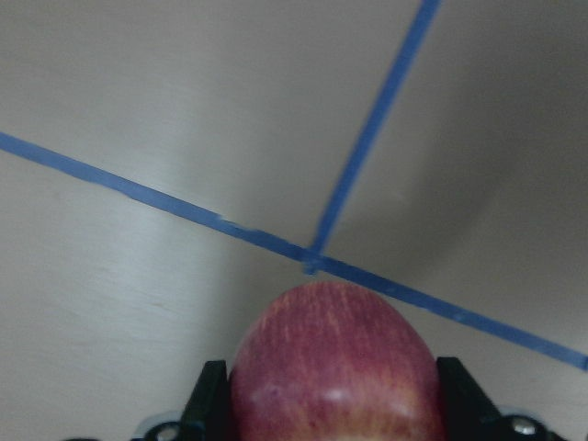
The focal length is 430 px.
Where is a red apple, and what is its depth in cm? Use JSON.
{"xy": [332, 367], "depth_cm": 12.2}
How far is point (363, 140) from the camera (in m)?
0.25
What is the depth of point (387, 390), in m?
0.12
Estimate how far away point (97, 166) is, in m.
0.26
